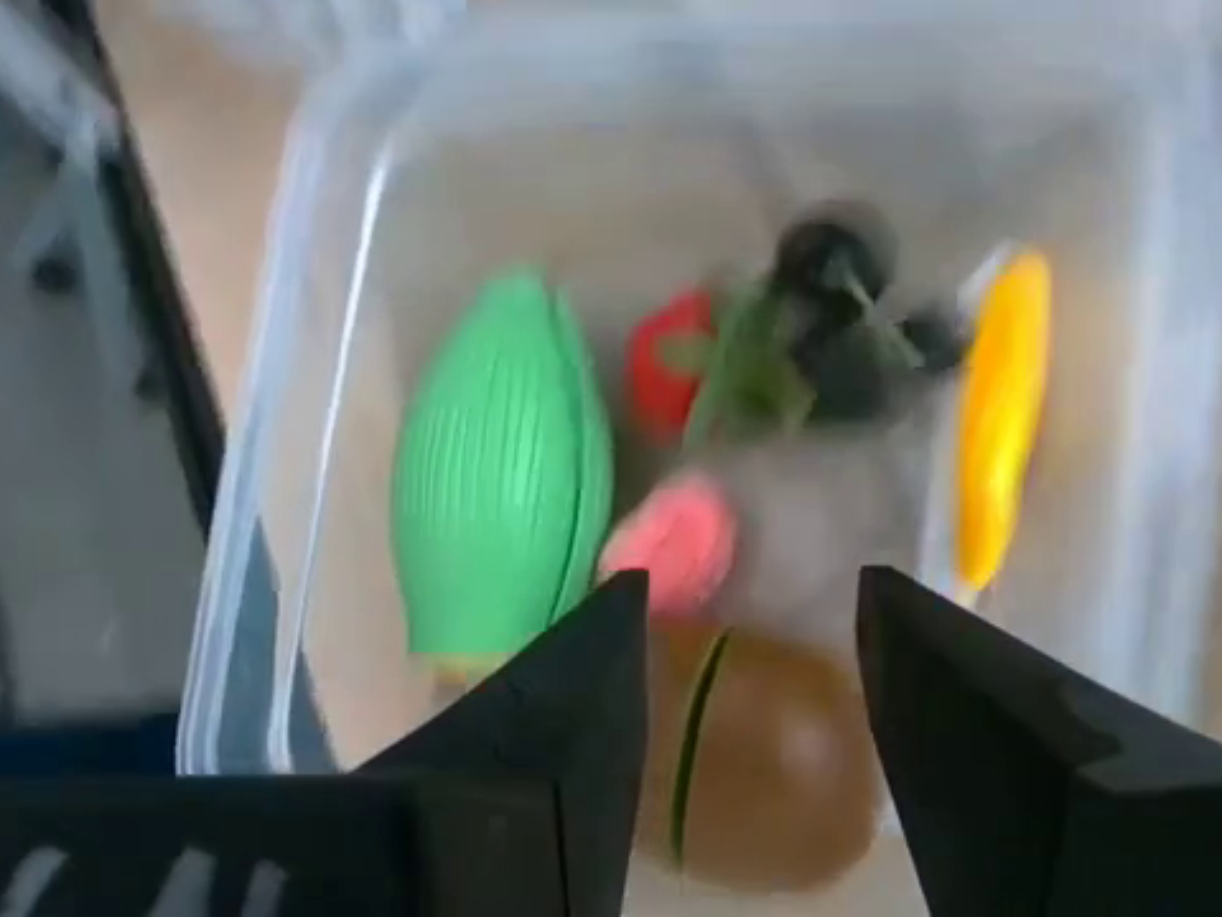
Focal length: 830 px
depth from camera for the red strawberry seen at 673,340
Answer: The red strawberry seen at 673,340 sits about 195 mm away.
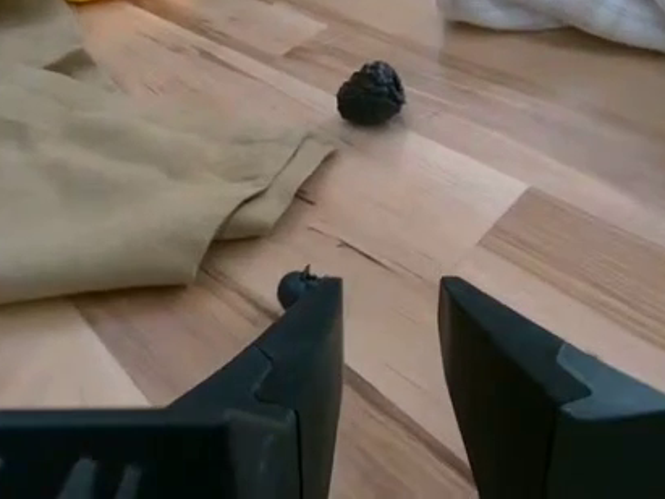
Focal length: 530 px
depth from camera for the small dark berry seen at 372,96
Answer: The small dark berry seen at 372,96 sits about 204 mm away.
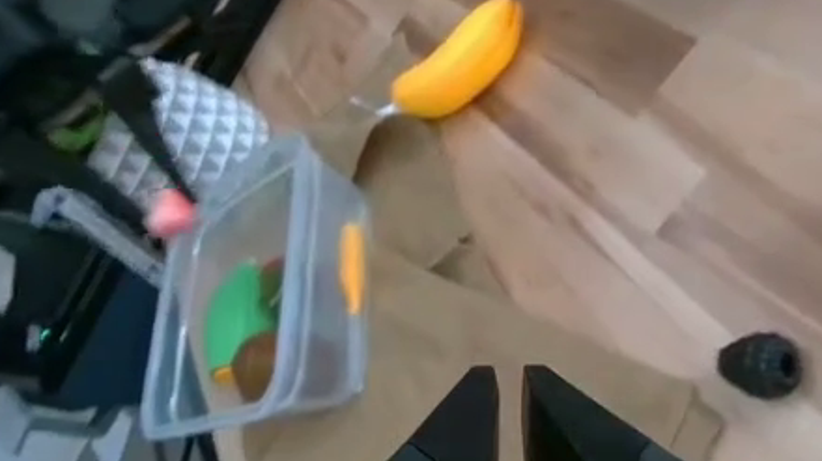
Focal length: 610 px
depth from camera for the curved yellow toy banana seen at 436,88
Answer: The curved yellow toy banana seen at 436,88 sits about 350 mm away.
